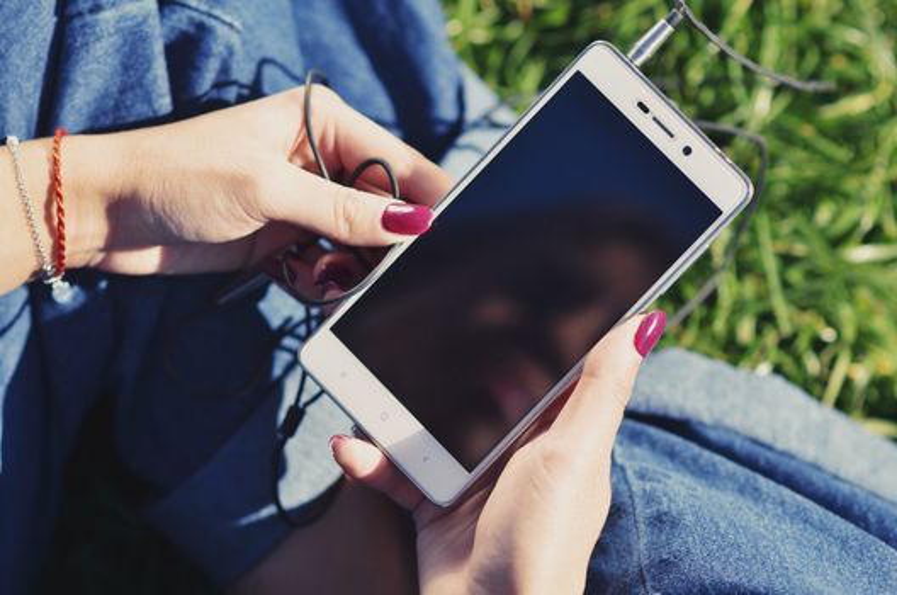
Query: The white phone bezel width? Reply in plain English.
Result: Looks like 0.069 meters.
Query: The white phone bezel — real length? Reply in plain English.
Result: That's around 0.144 meters.
